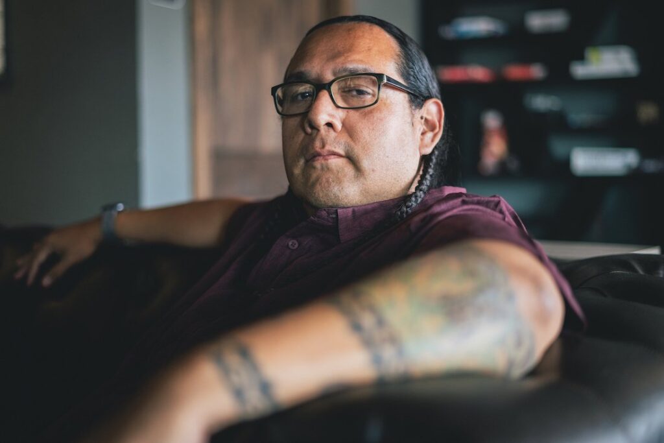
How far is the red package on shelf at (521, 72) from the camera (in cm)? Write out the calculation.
Edges: (501, 72), (547, 71)
Physical span ~ 33.8 cm
Apparent span = sqrt((547 - 501)**2 + (72 - 71)**2) = 46 px
Focal length ~ 620 px
Distance from the camera = focal length * physical span / apparent span = 620 * 33.8 / 46 = 455.6 cm
